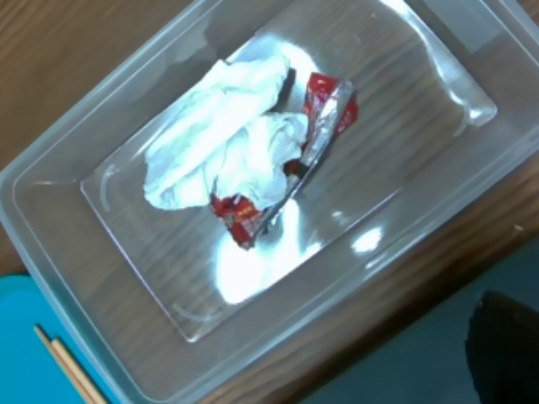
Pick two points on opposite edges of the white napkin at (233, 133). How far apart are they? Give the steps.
True size ≈ 10.8 cm
Edge pixels: (159, 133), (305, 133)
Size in pixels = 305 − 159 = 146 px
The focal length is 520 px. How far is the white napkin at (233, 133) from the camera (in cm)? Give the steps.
Depth = focal length × true size / size in pixels = 520 × 10.8 / 146 = 38.5 cm
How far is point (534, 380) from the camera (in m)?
0.076
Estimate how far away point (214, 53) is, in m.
0.395
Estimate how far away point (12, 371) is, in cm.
43.6
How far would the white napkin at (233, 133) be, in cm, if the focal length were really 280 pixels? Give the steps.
Depth = focal length × true size / size in pixels = 280 × 10.8 / 146 = 20.7 cm
